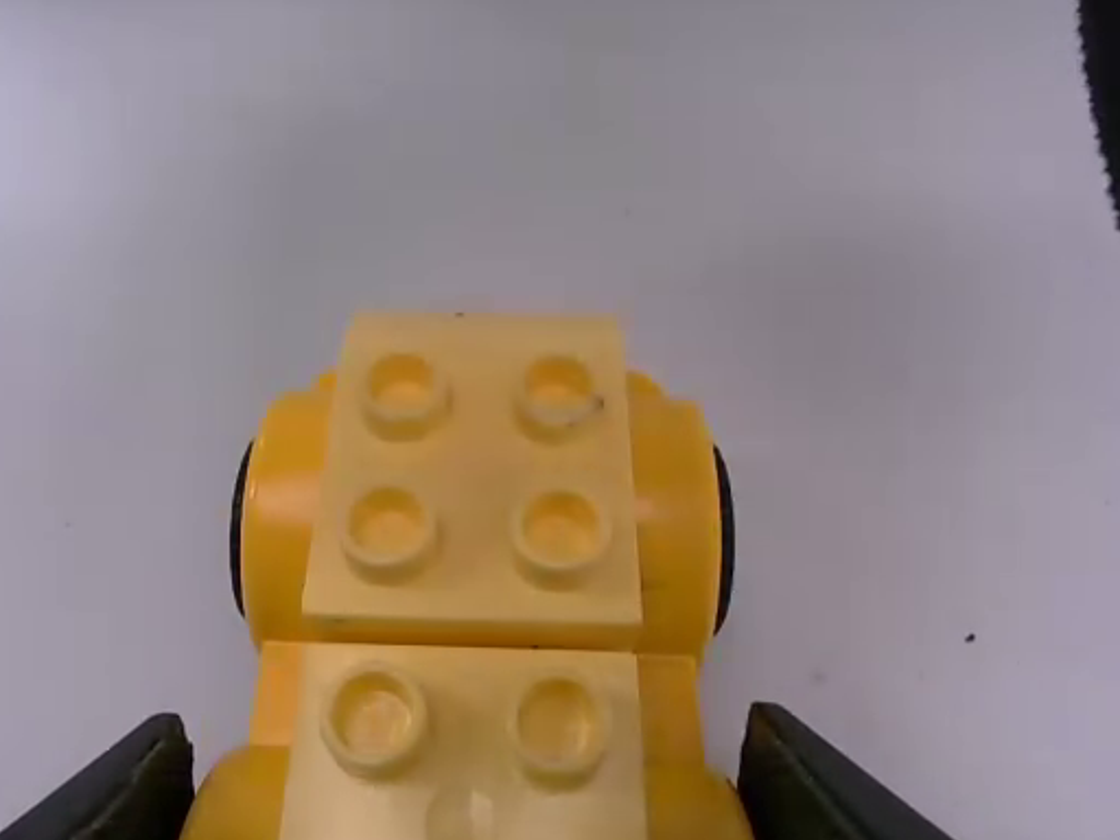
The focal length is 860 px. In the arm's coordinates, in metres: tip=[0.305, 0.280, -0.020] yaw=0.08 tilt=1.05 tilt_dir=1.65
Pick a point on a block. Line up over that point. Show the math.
Block: at (462, 823)
Spot straight below the gripper: (468, 759)
Offset right in the picture ≈ 0.000 m
Offset up in the picture ≈ -0.010 m
Picture right, in the arm's axes = (cos(yaw), sin(yaw)) = (cos(0.08), sin(0.08)) = (0.997, 0.080)
Picture up, in the arm's axes = (-sin(yaw), cos(yaw)) = (-0.080, 0.997)
Move = offset right × picture right + offset up × picture up = 0.000 × (0.997, 0.080) + (-0.010) × (-0.080, 0.997) = (0.001, -0.010) m
New position = tip + move = (0.305, 0.280) + (0.001, -0.010) = (0.306, 0.270) m
Distance to move = √(0.001² + (-0.010)²) = 0.010 m
Lined up to begin with (within 0.02 m)? 0.010 < 0.02, so yes
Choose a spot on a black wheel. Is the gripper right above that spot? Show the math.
Black wheel: at (729, 528)
Spot straight below the gripper: (468, 759)
Offset right in the picture ≈ 0.032 m
Offset up in the picture ≈ 0.025 m
Picture right, in the arm's axes = (cos(yaw), sin(yaw)) = (cos(0.08), sin(0.08)) = (0.997, 0.080)
Picture up, in the arm's axes = (-sin(yaw), cos(yaw)) = (-0.080, 0.997)
Move = offset right × picture right + offset up × picture up = 0.032 × (0.997, 0.080) + 0.025 × (-0.080, 0.997) = (0.030, 0.027) m
New position = tip + move = (0.305, 0.280) + (0.030, 0.027) = (0.335, 0.307) m
Distance to move = √(0.030² + 0.027²) = 0.040 m
Lined up (within 0.02 m)? 0.040 ≥ 0.02, so no
